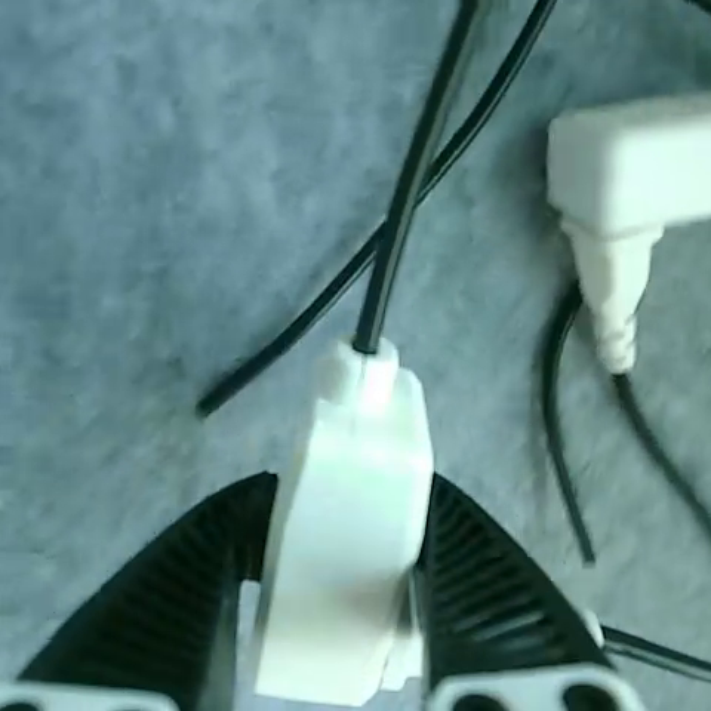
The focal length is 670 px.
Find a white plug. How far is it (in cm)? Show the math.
Position in the image: (351, 535)
Edge pixels: (271, 517), (426, 526)
Size in the image = sqrt((426 - 271)**2 + (526 - 517)**2) = 155 px
Physical size ~ 2.5 cm
Depth = focal length * physical size / size in the image = 670 * 2.5 / 155 = 10.8 cm
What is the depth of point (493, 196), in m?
0.161
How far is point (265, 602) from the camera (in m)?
0.109
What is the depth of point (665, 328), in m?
0.183
